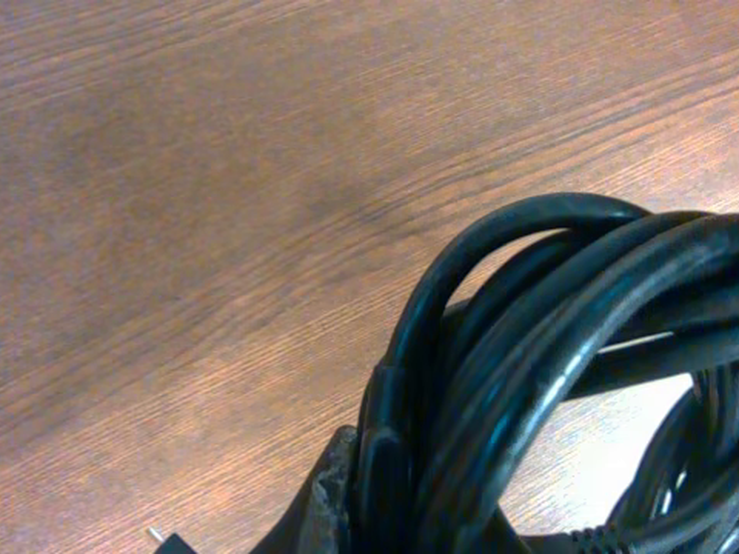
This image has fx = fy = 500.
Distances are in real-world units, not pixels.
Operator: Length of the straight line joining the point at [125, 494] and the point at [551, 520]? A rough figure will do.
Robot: A string stretched from the point at [125, 494] to the point at [551, 520] would measure 0.23 meters.
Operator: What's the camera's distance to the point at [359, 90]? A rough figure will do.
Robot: The range from the camera to the point at [359, 90] is 0.31 meters.
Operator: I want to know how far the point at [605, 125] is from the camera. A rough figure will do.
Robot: The z-distance from the camera to the point at [605, 125] is 0.32 meters.
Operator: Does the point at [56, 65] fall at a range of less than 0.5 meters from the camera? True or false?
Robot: true
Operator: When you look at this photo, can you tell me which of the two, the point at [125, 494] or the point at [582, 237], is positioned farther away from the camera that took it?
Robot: Given the point at [125, 494] and the point at [582, 237], the farther one from the lens is the point at [125, 494].
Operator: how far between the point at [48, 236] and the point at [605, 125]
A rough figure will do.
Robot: The straight-line distance between the point at [48, 236] and the point at [605, 125] is 0.34 meters.
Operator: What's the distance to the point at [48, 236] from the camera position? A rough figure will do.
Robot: The camera is separated from the point at [48, 236] by 0.28 meters.
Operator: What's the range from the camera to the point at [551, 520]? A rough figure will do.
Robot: Looking through the camera, the point at [551, 520] is about 0.28 meters away.
